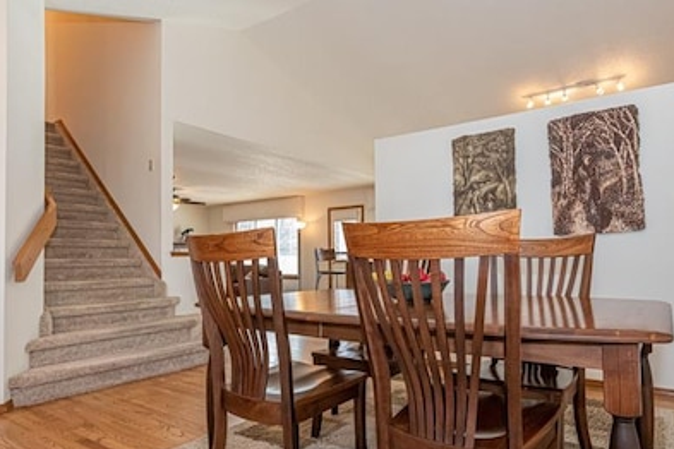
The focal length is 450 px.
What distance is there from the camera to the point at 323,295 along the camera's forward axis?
219 centimetres

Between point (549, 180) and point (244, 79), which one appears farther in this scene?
point (244, 79)

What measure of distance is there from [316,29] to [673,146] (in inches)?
147

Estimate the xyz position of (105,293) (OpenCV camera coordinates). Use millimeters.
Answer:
(-2038, 642, 4135)

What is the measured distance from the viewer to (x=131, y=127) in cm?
505

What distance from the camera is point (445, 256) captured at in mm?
1001

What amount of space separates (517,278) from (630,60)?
14.4 feet

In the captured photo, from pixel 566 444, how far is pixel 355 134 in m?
5.35

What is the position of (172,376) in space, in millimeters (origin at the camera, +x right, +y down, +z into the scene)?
(-1303, 1238, 3633)

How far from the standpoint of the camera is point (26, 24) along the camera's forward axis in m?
3.40

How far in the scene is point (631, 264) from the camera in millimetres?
2701

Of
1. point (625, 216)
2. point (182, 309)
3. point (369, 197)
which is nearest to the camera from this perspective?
point (625, 216)

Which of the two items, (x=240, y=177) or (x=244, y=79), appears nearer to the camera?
(x=244, y=79)

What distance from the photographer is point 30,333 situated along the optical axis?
3.22 m

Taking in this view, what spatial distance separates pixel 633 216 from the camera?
2695 millimetres

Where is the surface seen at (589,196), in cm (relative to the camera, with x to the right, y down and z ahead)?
(169, -18, 285)

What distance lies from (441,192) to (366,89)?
2.72 m

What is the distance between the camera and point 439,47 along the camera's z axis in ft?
15.8

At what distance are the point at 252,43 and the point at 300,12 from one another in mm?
912

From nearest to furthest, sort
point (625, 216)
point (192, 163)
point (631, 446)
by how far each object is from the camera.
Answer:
point (631, 446), point (625, 216), point (192, 163)

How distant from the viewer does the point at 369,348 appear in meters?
1.18

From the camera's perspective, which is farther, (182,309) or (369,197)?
(369,197)

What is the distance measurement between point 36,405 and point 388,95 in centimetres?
476
